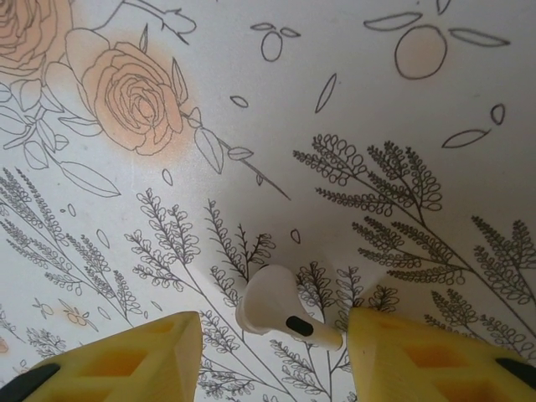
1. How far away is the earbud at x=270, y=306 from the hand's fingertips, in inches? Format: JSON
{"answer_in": 0.7}
